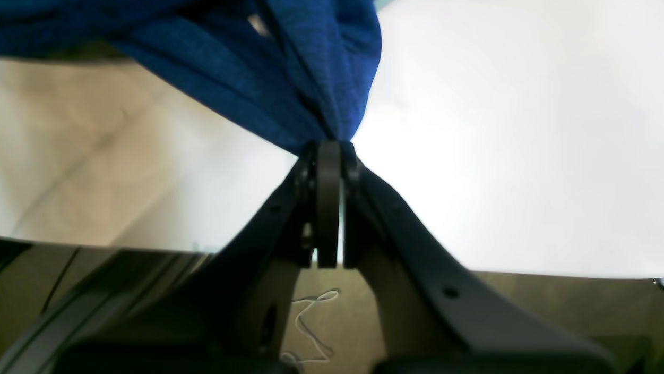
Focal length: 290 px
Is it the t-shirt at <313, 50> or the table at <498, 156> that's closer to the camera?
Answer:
The t-shirt
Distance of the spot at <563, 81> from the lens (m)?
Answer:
0.187 m
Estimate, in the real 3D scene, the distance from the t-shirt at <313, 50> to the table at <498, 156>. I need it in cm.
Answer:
14.9 cm
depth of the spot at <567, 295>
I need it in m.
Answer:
1.083 m
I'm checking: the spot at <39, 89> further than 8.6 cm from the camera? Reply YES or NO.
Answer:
YES
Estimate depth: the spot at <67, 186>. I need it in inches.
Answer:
7.9 in
